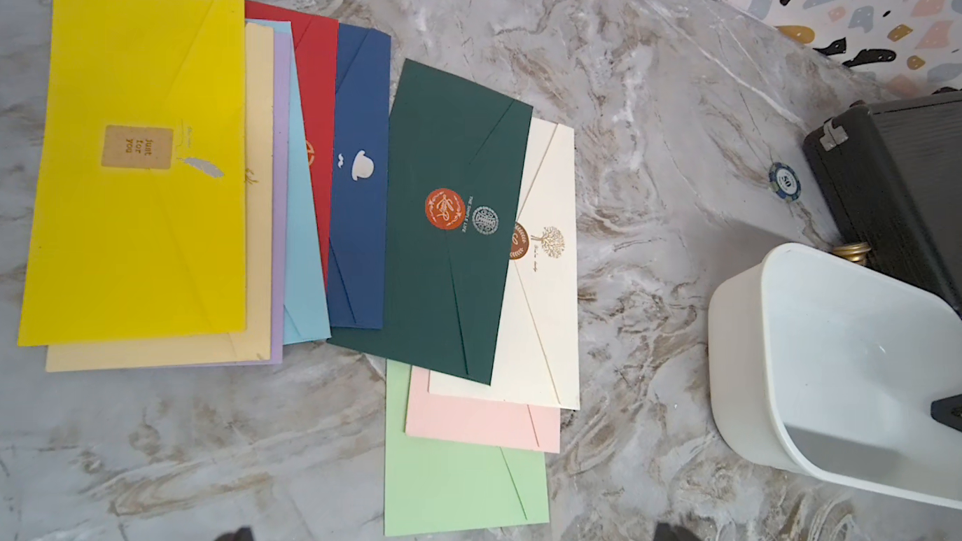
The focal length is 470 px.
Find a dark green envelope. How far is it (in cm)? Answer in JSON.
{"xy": [456, 124], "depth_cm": 36.8}
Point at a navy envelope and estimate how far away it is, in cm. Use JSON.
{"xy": [358, 215], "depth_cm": 32.1}
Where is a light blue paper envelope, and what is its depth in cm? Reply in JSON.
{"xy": [307, 299], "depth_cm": 28.8}
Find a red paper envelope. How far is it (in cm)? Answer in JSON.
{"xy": [311, 29], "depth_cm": 34.7}
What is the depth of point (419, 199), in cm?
33.9
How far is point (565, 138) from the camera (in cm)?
40.4
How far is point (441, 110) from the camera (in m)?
0.367
